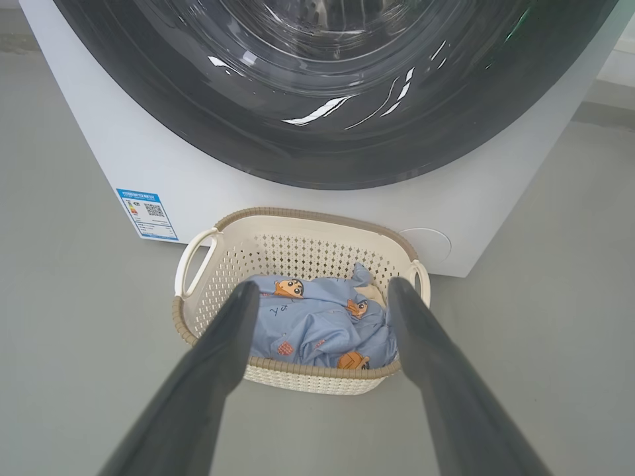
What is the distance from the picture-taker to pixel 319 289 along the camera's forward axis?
444 mm

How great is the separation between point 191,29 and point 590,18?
0.337 m

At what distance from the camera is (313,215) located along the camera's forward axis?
0.478 m

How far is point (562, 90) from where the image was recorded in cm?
30.8

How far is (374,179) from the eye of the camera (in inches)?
14.47

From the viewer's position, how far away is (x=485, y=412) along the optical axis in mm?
63

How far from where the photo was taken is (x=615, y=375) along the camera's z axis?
469mm

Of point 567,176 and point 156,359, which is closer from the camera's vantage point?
point 156,359

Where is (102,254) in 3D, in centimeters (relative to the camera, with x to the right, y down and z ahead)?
(-36.8, 2.9, 57.5)

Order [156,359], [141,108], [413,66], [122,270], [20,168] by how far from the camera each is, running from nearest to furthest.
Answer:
[413,66], [141,108], [156,359], [122,270], [20,168]

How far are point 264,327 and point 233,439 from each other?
0.450ft

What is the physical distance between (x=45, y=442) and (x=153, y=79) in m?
0.437

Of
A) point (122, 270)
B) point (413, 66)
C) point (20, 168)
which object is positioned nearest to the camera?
point (413, 66)

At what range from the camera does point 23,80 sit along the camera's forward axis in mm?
972

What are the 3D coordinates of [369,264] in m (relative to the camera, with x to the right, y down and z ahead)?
(0.081, 0.041, 0.505)

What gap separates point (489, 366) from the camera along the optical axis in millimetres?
473

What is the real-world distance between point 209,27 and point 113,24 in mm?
83

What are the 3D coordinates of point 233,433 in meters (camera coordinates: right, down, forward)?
(-0.102, 0.239, 0.408)

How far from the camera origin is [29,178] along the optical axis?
0.691 meters

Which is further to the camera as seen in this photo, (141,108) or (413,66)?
(141,108)

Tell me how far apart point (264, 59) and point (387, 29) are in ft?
0.421

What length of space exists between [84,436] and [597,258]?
88.9 centimetres

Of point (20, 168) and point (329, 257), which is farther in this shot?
point (20, 168)
